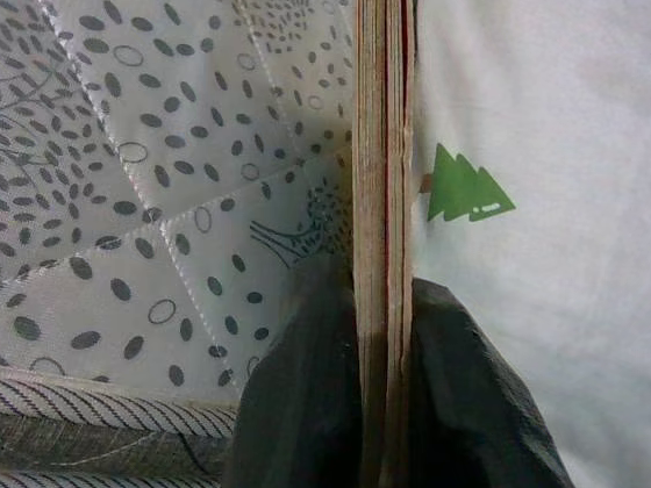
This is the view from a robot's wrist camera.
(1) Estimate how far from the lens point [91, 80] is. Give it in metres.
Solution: Looks like 0.162 metres.
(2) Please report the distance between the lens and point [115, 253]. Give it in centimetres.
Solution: Roughly 15.7 centimetres.
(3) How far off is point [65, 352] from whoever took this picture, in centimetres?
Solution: Maybe 14.0 centimetres.
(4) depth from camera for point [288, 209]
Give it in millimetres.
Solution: I'd say 218 millimetres.
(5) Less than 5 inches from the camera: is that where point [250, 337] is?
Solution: no
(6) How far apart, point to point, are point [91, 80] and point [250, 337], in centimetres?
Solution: Straight line: 10.8 centimetres.
